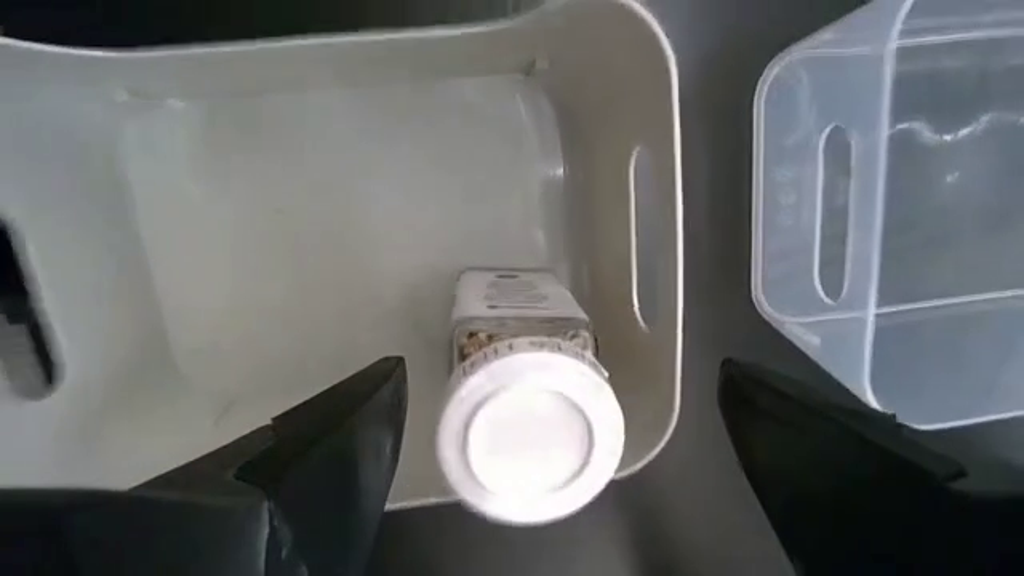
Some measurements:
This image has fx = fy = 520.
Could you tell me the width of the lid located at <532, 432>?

0.041 m

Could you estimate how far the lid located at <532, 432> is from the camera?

0.115 m

